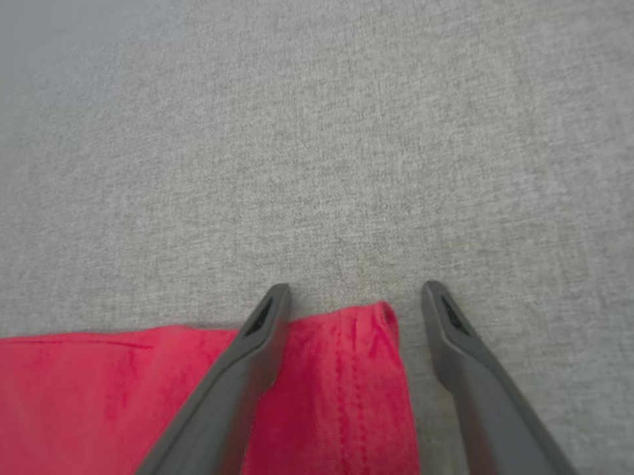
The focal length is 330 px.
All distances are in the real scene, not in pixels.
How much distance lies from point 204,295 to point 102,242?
0.188 feet

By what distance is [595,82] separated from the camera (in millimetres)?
93

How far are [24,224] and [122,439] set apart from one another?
122mm

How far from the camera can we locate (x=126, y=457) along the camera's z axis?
101 mm

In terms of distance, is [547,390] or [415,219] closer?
[547,390]

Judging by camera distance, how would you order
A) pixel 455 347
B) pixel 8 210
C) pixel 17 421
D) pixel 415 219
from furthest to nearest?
pixel 8 210 > pixel 17 421 > pixel 415 219 > pixel 455 347

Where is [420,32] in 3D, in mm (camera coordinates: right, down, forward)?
(40, -80, 122)

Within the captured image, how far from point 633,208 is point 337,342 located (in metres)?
0.089

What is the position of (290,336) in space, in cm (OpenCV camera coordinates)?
(-0.8, 2.9, 9.8)

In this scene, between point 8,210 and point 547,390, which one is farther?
point 8,210

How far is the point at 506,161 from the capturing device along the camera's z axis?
0.095 metres

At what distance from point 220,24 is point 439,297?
0.168m

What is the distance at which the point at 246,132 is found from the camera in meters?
0.134

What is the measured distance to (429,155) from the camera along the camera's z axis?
0.105 metres

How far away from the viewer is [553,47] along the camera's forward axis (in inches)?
4.01

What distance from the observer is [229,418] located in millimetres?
64

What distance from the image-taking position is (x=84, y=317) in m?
0.136

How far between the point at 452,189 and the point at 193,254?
0.094 meters

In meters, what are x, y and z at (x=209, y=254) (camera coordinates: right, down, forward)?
(-0.039, 0.006, 0.123)

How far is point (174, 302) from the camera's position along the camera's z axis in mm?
123

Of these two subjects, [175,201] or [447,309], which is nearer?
[447,309]

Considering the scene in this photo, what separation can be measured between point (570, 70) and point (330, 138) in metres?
0.083

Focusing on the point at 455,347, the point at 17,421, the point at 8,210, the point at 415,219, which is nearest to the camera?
the point at 455,347
